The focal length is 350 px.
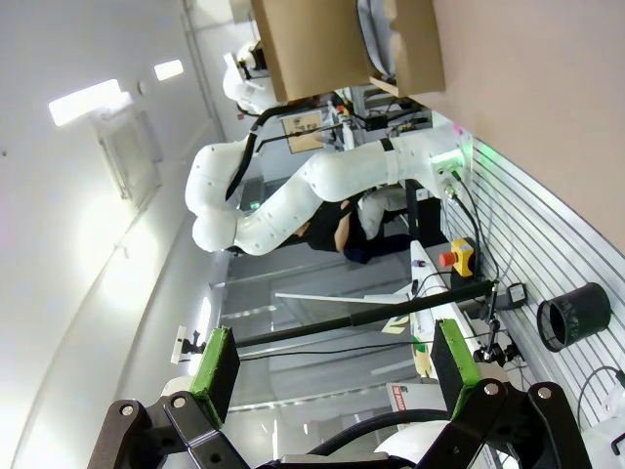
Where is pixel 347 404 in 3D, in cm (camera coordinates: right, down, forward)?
(31.0, 143.6, 291.9)

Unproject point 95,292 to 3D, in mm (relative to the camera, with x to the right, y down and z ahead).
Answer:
(-1401, 329, 1991)

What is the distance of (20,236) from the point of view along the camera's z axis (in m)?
1.436

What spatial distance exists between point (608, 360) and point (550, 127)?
37.7 centimetres

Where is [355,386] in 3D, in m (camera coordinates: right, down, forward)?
(0.403, 1.328, 3.071)

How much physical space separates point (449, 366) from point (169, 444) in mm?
93

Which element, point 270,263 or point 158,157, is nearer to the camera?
point 158,157

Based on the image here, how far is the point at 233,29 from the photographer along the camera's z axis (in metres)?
4.858

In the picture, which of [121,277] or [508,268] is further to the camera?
[121,277]

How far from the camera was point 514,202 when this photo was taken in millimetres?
645

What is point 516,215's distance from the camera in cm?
64.6

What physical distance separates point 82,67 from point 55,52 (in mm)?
340

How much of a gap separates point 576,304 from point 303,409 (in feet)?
9.517

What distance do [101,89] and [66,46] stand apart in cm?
50.6

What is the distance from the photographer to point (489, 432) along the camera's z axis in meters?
0.082

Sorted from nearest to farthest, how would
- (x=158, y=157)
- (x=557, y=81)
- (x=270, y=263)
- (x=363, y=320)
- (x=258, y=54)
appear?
1. (x=557, y=81)
2. (x=363, y=320)
3. (x=258, y=54)
4. (x=158, y=157)
5. (x=270, y=263)

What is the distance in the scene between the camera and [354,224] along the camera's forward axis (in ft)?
10.228

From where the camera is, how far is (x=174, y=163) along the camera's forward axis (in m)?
3.649

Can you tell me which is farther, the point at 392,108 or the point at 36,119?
the point at 392,108

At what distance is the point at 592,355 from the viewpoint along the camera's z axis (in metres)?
0.433

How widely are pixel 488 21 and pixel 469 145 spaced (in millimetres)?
459

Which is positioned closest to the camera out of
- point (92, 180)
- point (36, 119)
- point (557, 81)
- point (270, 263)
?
point (557, 81)

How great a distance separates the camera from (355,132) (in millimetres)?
2511
